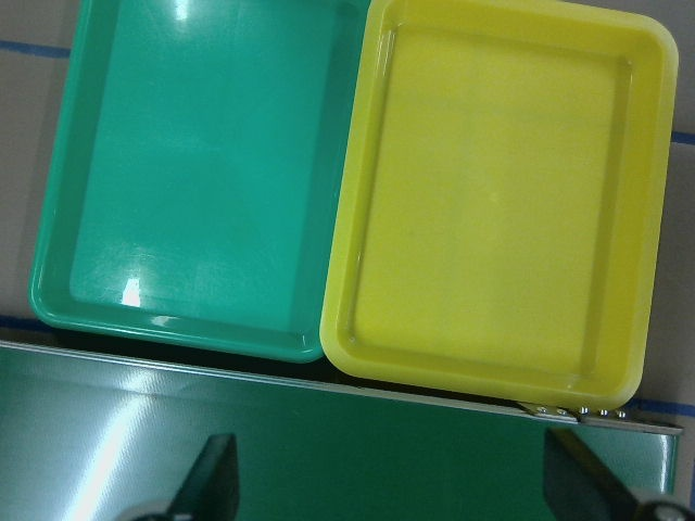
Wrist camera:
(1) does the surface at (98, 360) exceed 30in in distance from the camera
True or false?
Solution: False.
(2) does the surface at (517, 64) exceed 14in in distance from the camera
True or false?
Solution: True.
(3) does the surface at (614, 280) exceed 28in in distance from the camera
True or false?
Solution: False.
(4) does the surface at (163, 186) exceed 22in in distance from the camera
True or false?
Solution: False.
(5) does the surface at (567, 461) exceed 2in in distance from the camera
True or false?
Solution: True.
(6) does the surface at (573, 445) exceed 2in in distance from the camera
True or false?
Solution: True.
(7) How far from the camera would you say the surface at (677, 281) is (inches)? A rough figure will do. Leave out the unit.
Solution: 17
